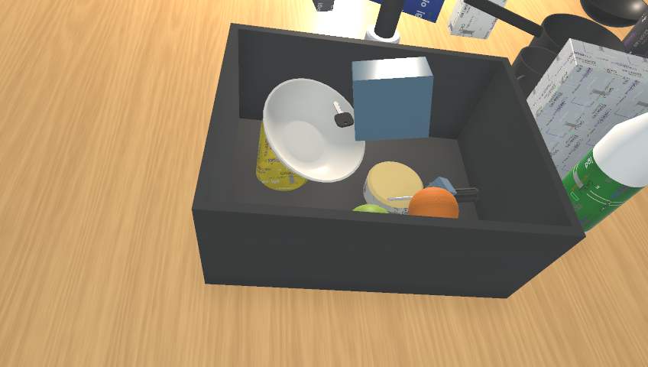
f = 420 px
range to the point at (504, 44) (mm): 961
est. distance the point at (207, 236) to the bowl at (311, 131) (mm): 229
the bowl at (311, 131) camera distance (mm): 593
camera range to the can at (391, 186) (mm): 614
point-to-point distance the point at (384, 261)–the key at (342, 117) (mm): 205
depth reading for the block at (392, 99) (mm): 507
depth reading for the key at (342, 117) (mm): 573
